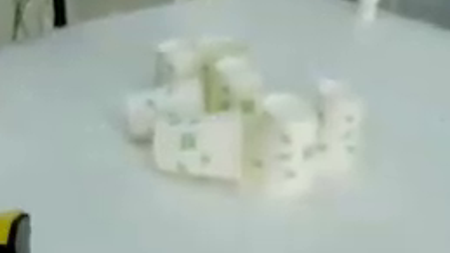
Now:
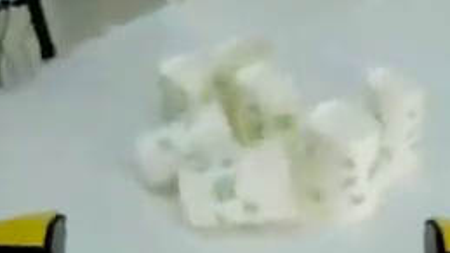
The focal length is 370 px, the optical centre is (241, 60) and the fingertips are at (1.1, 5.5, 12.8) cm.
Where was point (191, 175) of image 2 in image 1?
[164, 126]
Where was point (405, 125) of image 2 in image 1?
[342, 126]
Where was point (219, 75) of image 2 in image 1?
[205, 62]
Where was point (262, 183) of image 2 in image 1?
[218, 142]
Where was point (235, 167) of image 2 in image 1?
[199, 126]
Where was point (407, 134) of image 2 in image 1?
[343, 134]
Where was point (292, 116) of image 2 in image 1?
[254, 102]
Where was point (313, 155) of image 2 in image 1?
[261, 130]
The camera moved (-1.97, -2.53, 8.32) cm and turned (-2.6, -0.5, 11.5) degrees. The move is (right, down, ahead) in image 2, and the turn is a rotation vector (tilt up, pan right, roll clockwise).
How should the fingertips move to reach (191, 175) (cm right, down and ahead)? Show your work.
Match in image 1: (164, 126)
Lens distortion: small
Without the rotation = (164, 126) rotated by (2.6, 0.5, -11.5) degrees = (181, 122)
Shift in y = 122 - 175 = -53 px
Pixels from centre = 122 - 60 = 62 px
Depth = (focal length * move down - pixels from centre * move ahead) / shift = (370 * (-2.53) - 62 * 8.32) / (-53) = (-936.1 - 515.84) / (-53) = -1451.94 / (-53) = 27.4 cm
Right of the camera ~ -3.8 cm
Down from the camera ~ 8.9 cm
From the fingertips = (right, down, depth) - fingertips = (-3.8, 8.9, 27.4) - (1.1, 5.5, 12.8) = (-4.9, 3.4, 14.6) cm
Between the fingers? no
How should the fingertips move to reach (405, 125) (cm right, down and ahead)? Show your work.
Match in image 1: (342, 126)
Lens distortion: too large to triangulate
Depth ~ 28.5 cm
Right of the camera ~ 13.8 cm
Down from the camera ~ 5.5 cm
From the fingertips = (right, down, depth) - fingertips = (13.8, 5.5, 28.5) - (1.1, 5.5, 12.8) = (12.7, 0.0, 15.7) cm
Between the fingers? no
